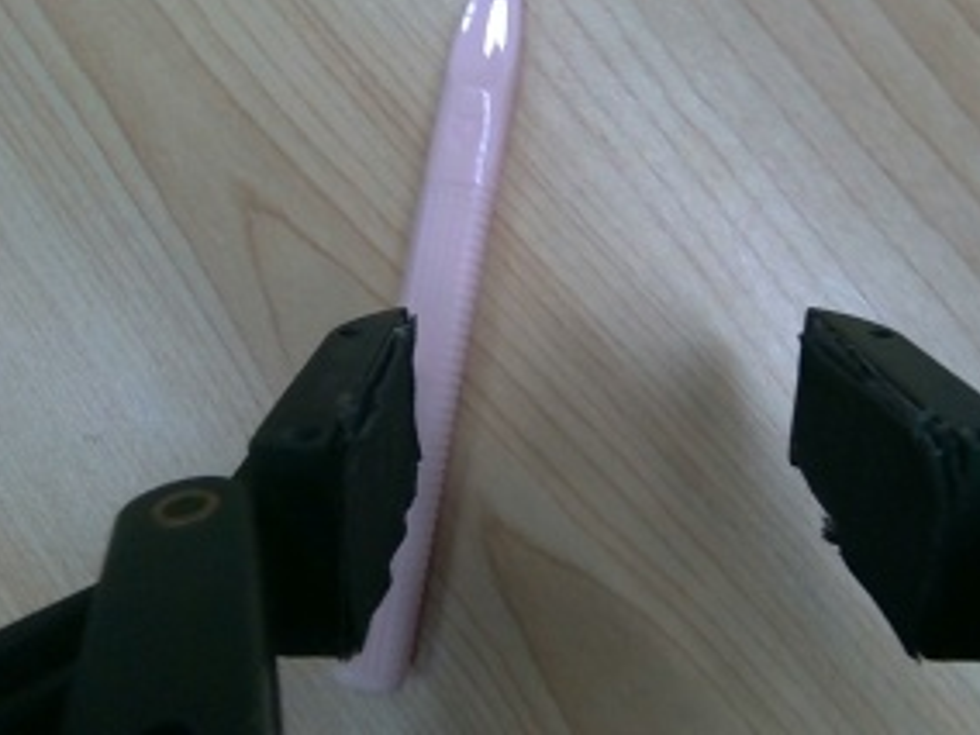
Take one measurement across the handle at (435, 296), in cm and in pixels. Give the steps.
True size ≈ 1.2 cm
Endpoints: (402, 290), (473, 303)
Size in pixels = √((473 − 402)² + (303 − 290)²) = 72 px
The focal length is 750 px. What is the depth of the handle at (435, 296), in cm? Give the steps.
Distance = focal length × true size / size in pixels = 750 × 1.2 / 72 = 12.5 cm
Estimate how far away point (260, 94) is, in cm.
13.6
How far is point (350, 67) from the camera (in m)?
0.135
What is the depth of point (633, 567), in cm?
13.0
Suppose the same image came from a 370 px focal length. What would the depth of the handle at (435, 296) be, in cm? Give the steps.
Distance = focal length × true size / size in pixels = 370 × 1.2 / 72 = 6.2 cm
